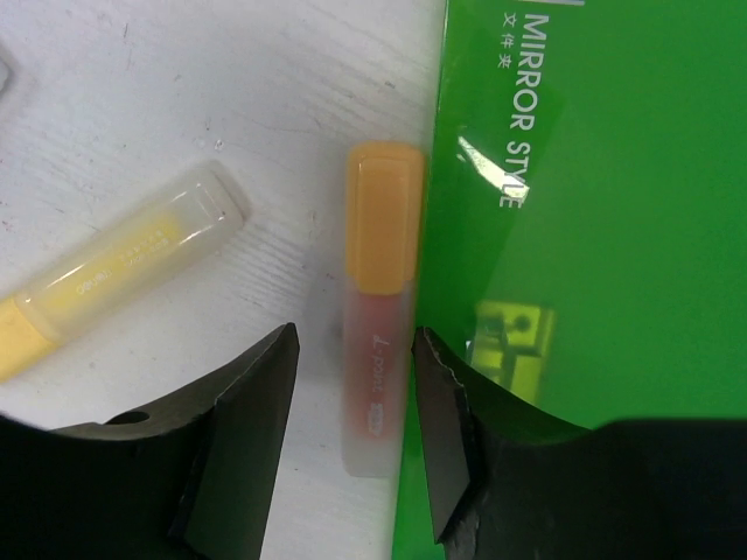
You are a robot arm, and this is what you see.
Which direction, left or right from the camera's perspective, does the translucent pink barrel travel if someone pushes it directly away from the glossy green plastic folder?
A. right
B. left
B.
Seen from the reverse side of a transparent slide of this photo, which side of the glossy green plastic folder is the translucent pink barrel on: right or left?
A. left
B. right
B.
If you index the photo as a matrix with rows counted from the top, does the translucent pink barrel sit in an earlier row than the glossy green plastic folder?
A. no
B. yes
A.
